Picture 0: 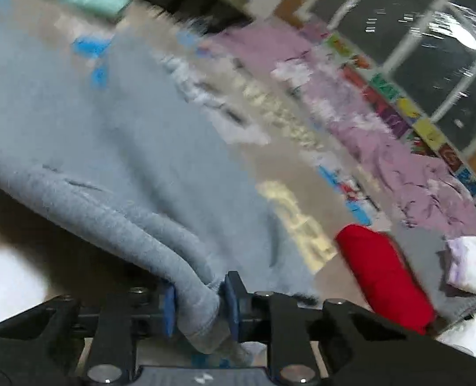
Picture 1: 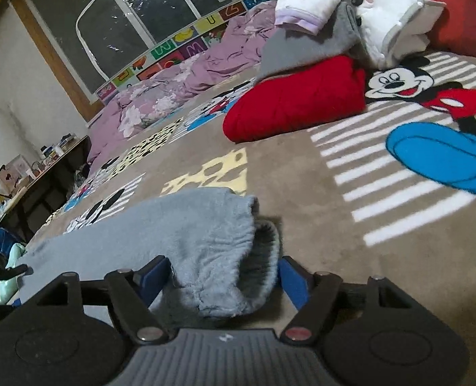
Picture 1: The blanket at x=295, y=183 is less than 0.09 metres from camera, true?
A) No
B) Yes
A
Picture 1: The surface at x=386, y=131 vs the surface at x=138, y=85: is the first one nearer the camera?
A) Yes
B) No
A
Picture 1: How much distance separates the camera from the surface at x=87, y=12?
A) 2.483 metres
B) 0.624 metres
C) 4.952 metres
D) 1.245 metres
D
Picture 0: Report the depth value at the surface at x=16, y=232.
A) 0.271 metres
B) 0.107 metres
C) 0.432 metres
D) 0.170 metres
D
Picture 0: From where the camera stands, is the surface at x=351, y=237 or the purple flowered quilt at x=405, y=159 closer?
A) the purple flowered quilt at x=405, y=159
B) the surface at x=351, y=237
B
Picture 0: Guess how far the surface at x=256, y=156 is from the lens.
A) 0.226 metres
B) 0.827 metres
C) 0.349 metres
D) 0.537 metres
D
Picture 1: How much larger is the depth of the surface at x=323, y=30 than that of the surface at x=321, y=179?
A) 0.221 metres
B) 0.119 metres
B
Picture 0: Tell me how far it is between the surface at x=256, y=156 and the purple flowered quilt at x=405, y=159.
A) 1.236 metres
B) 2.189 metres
A
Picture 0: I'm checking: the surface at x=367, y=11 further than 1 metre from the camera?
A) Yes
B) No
A
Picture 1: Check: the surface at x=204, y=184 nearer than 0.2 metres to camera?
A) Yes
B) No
B
